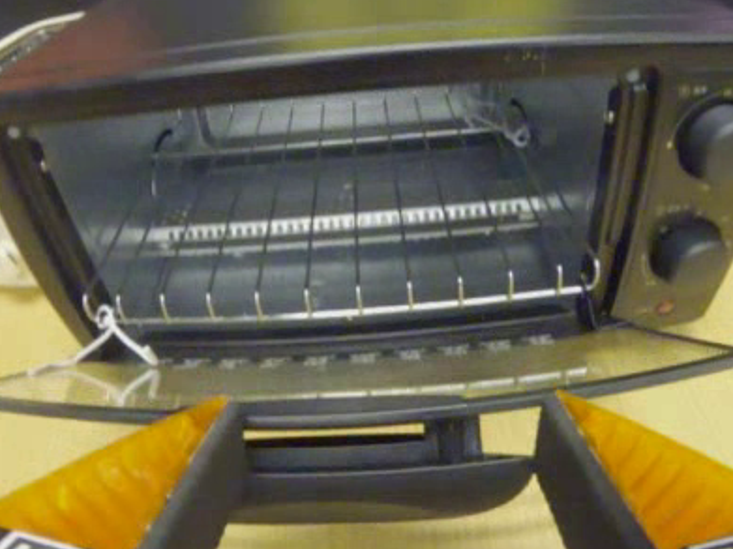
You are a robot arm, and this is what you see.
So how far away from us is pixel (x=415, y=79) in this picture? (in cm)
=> 18.4
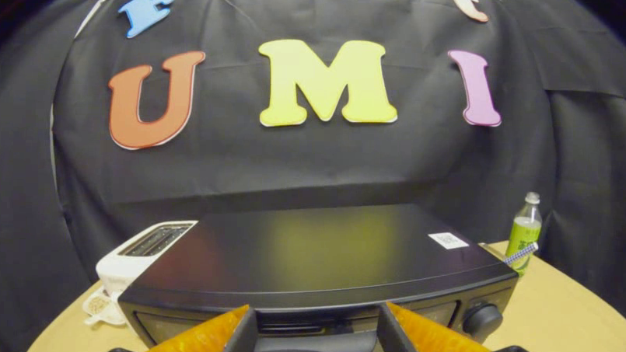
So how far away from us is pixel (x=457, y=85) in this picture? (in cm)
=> 62.8
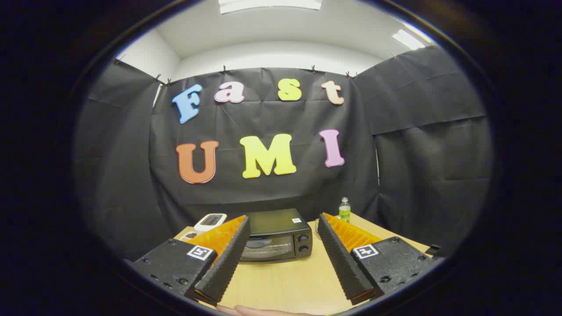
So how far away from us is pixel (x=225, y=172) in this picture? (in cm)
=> 84.5
